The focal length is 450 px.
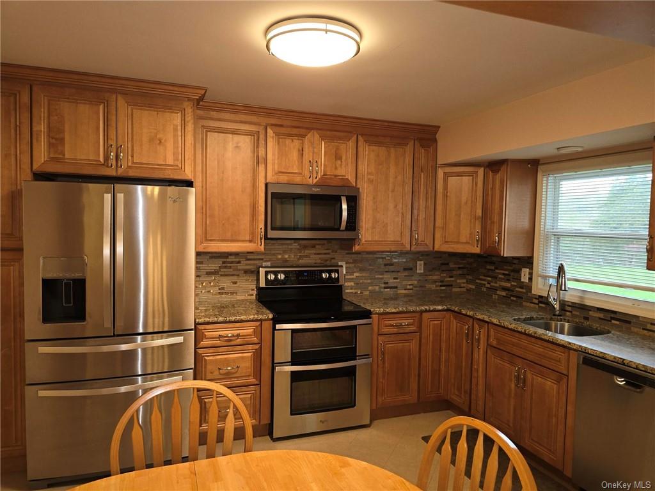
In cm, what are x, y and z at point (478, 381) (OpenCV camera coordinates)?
(108, 97, 318)

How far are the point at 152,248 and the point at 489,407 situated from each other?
8.03 feet

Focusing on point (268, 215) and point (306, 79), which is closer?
point (306, 79)

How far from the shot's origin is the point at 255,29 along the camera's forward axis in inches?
74.2

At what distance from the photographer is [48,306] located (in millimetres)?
2443

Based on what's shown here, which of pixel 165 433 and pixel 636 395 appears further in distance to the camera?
pixel 165 433

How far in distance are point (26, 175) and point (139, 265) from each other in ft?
2.60

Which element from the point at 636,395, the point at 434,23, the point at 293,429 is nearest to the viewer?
the point at 434,23

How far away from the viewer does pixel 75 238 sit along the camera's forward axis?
245 cm

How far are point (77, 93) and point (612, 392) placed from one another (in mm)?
3297

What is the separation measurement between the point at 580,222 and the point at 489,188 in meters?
0.69

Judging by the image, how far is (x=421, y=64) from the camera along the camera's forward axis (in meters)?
2.24

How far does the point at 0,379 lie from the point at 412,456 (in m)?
2.49

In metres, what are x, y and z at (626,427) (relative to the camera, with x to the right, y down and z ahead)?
(1.45, 0.88, 2.17)

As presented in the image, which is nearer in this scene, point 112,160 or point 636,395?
point 636,395

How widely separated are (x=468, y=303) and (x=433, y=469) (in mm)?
1354

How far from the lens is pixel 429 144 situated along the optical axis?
3.73 metres

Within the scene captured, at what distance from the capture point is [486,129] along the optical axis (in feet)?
10.4

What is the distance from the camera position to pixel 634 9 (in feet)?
3.47

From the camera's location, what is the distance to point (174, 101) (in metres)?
2.75

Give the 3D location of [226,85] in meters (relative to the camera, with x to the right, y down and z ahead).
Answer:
(-0.61, -0.97, 2.70)

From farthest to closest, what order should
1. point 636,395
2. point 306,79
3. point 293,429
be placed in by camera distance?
point 293,429 > point 306,79 > point 636,395

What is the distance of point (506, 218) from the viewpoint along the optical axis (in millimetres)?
3391
